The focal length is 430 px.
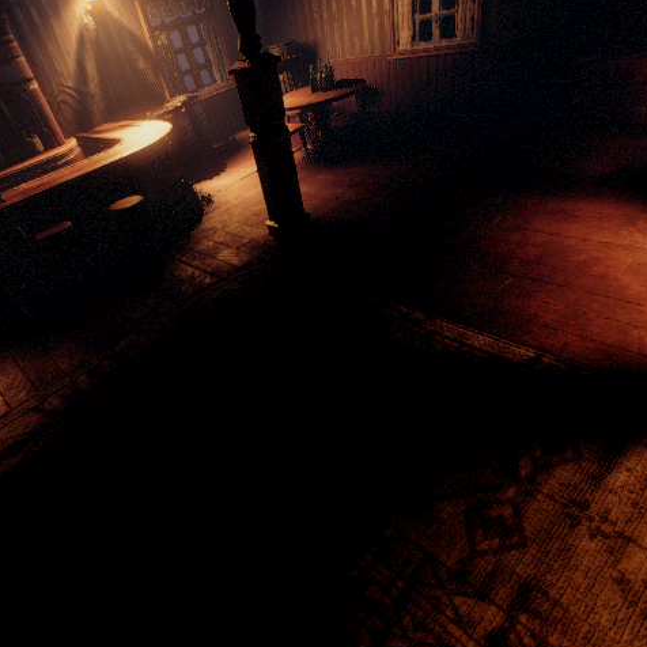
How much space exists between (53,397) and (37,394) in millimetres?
222

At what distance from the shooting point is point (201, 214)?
607 cm

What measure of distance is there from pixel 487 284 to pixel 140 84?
7.44m

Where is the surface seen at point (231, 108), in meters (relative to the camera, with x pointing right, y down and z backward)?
(-1.98, -4.44, -9.37)

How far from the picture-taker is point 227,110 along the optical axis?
367 inches

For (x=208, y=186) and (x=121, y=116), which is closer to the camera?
(x=208, y=186)

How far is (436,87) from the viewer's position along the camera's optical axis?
7732 millimetres

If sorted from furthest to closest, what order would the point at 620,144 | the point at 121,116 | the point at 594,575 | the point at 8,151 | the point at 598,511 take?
1. the point at 121,116
2. the point at 8,151
3. the point at 620,144
4. the point at 598,511
5. the point at 594,575

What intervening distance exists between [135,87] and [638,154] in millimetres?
7605

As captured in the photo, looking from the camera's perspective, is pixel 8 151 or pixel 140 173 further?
pixel 8 151

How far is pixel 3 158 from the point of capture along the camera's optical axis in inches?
249

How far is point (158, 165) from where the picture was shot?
19.1 feet

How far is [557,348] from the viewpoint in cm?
294

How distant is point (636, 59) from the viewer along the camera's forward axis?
540 cm

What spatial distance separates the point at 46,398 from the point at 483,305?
11.4ft

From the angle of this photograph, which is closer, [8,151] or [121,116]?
[8,151]

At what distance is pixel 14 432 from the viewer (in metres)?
2.98

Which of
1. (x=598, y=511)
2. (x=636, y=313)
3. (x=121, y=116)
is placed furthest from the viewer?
(x=121, y=116)

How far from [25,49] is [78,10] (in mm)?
1080

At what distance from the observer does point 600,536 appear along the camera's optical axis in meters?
1.92

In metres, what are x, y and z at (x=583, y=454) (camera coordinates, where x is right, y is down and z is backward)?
(1.28, 0.66, -2.25)

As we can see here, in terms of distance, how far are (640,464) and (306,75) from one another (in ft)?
30.6

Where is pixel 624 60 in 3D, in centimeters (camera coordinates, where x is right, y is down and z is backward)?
(327, -286, -547)
